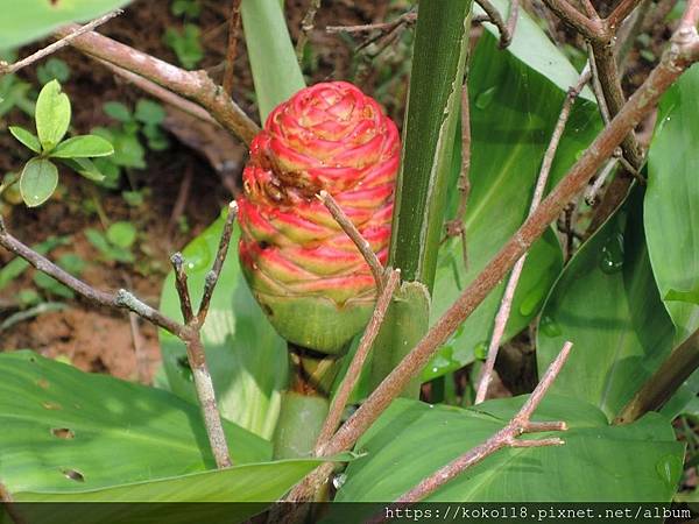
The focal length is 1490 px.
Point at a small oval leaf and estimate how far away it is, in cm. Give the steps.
Position in the image: (51, 114)
Edges: (49, 150), (54, 80)
Span in the image = √((54 − 49)² + (150 − 80)²) = 70 px
True span ≈ 2.6 cm
Depth = focal length × true span / span in the image = 1490 × 2.6 / 70 = 55.3 cm
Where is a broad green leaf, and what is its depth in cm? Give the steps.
Position in the image: (507, 177)
Edges: (468, 362), (538, 27)
Span in the image = √((538 − 468)² + (362 − 27)²) = 342 px
True span ≈ 15.6 cm
Depth = focal length × true span / span in the image = 1490 × 15.6 / 342 = 68.0 cm
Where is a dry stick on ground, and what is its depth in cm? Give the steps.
Position in the image: (521, 262)
Edges: (477, 402), (586, 66)
Span in the image = √((586 − 477)² + (402 − 66)²) = 353 px
True span ≈ 15.1 cm
Depth = focal length × true span / span in the image = 1490 × 15.1 / 353 = 63.7 cm
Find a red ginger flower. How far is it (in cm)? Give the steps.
Position in the image: (303, 226)
Edges: (303, 345), (333, 82)
Span in the image = √((333 − 303)² + (345 − 82)²) = 265 px
True span ≈ 9.5 cm
Depth = focal length × true span / span in the image = 1490 × 9.5 / 265 = 53.4 cm
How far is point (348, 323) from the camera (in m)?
0.554
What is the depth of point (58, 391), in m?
0.588
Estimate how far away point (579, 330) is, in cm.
65.6
